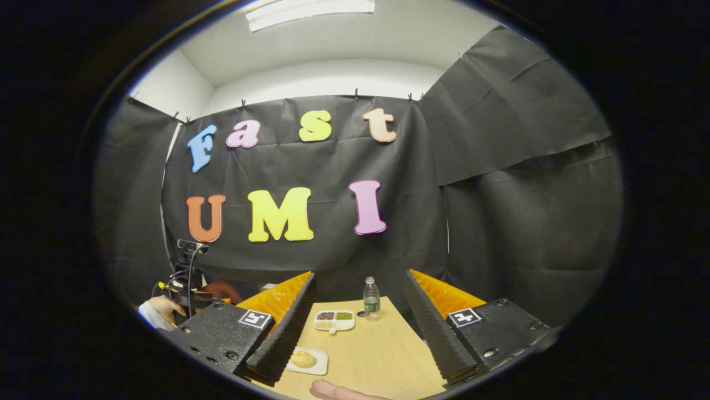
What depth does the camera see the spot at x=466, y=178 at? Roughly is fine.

~71 cm

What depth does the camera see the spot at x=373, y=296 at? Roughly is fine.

~56 cm

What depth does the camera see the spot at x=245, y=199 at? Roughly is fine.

~85 cm

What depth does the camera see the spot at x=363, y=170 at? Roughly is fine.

~95 cm

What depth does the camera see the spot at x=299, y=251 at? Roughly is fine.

~83 cm

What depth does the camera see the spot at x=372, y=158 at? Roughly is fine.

~97 cm

